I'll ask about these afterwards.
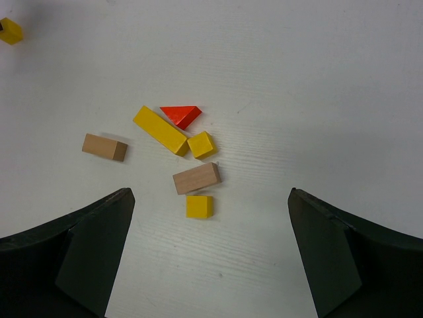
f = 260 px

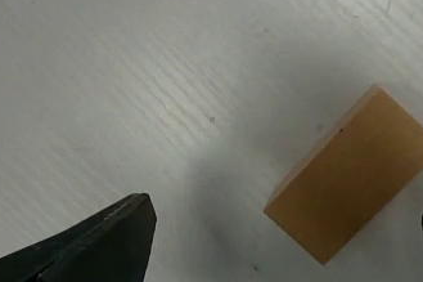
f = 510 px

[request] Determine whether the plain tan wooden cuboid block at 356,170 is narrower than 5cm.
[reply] yes
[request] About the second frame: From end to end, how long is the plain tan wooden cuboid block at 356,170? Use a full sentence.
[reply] The length of the plain tan wooden cuboid block at 356,170 is about 5.2cm.
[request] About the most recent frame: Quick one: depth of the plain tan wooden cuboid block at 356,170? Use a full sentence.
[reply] The picture puts the plain tan wooden cuboid block at 356,170 at a depth of 15.4cm.
